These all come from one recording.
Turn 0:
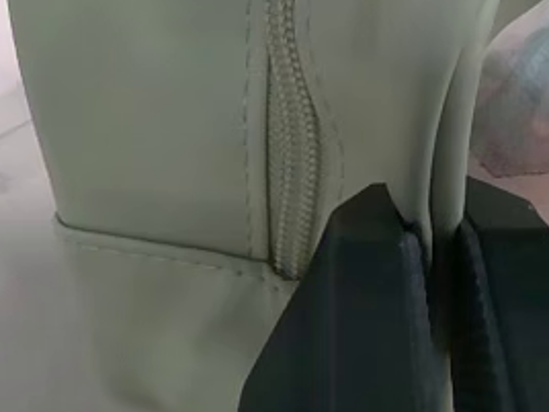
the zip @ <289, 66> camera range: 11.3 cm
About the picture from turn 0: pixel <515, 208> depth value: 8.1 cm
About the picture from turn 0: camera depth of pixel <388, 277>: 7.3 cm
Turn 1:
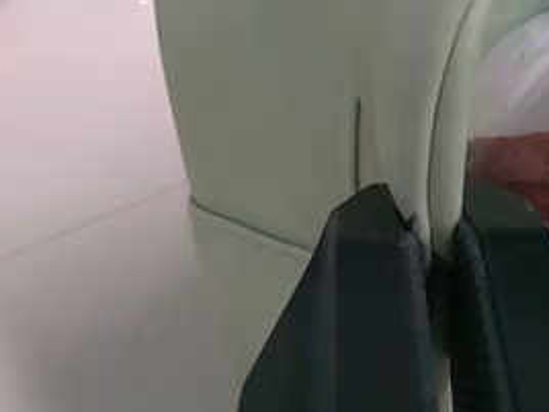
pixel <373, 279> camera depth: 7.2 cm
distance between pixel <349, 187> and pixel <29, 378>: 16.5 cm
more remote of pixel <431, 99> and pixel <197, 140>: pixel <197, 140>
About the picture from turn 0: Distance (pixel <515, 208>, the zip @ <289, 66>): 4.3 cm
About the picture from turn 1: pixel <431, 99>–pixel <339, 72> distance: 2.8 cm
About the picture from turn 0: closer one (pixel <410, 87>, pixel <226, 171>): pixel <410, 87>
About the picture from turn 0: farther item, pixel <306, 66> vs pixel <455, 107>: pixel <306, 66>
